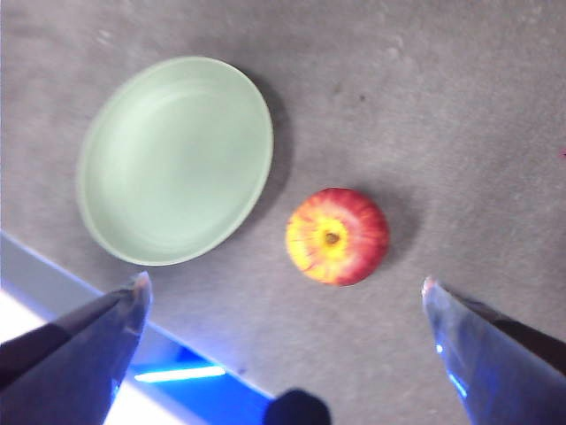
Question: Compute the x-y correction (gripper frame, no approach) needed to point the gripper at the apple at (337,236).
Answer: 0.032 m to the right, 0.039 m down

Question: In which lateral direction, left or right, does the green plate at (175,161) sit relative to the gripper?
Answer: left

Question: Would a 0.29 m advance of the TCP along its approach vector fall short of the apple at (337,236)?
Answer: no

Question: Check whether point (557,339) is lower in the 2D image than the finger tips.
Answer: yes

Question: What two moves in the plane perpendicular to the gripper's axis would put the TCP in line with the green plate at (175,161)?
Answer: 0.112 m to the left, 0.024 m down

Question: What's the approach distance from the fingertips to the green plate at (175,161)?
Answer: about 0.268 m

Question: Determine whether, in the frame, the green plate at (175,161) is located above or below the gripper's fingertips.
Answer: above

